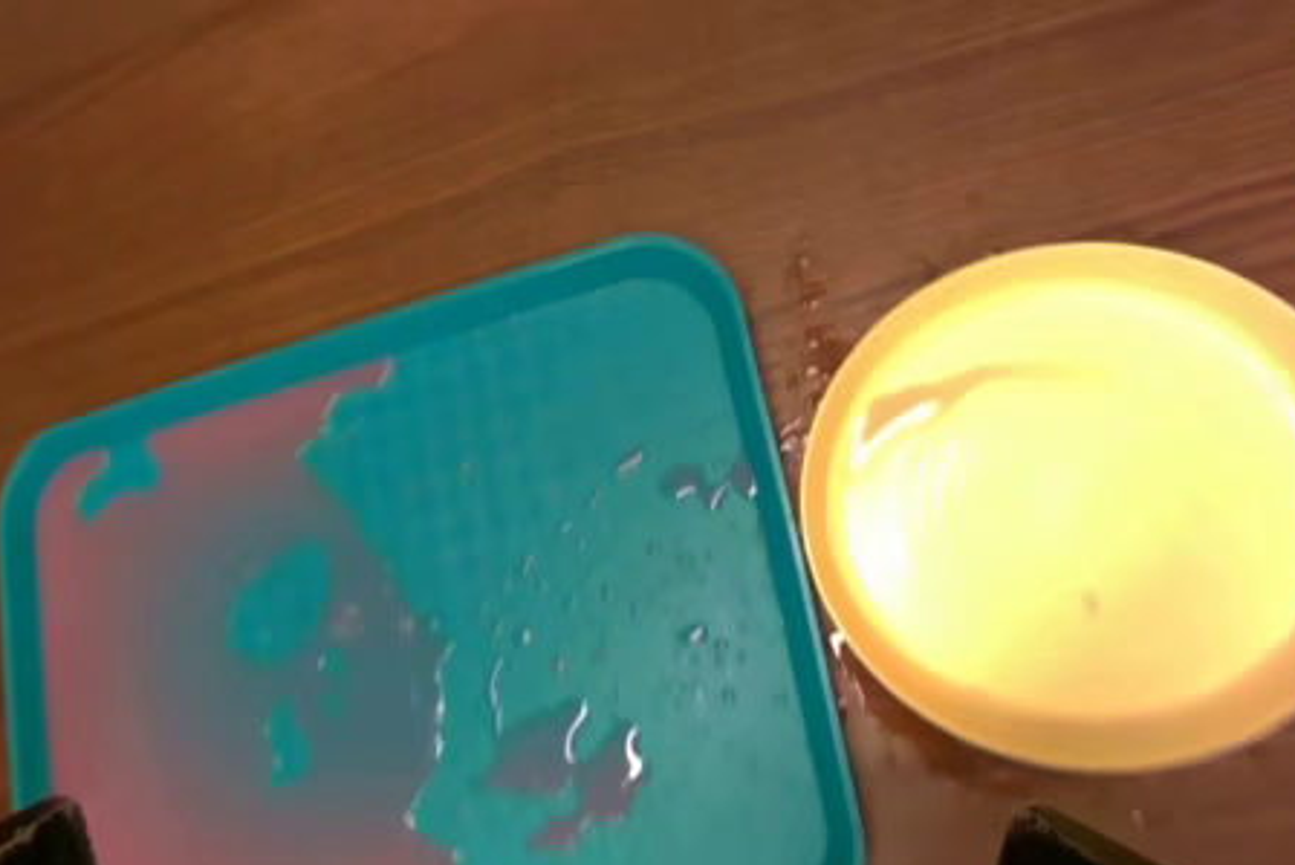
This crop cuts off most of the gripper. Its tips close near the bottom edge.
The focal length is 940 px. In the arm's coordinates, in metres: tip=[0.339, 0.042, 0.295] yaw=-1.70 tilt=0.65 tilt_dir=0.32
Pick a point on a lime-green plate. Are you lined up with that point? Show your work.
Lime-green plate: at (1099, 507)
Where the gripper would land if lowered vertically: (780, 711)
Gap right in the picture ≈ 0.117 m
Gap up in the picture ≈ 0.076 m
Picture right, in the arm's axes = (cos(yaw), sin(yaw)) = (cos(-1.70), sin(-1.70)) = (-0.129, -0.992)
Picture up, in the arm's axes = (-sin(yaw), cos(yaw)) = (0.992, -0.129)
Move = gap right * picture right + gap up * picture up = 0.117 * (-0.129, -0.992) + 0.076 * (0.992, -0.129) = (0.060, -0.126) m
Target = tip + move = (0.339, 0.042) + (0.060, -0.126) = (0.399, -0.084) m
Length of the move = sqrt(0.060^2 + (-0.126)^2) = 0.140 m
Lined up (within 0.02 m)? 0.140 >= 0.02, so no
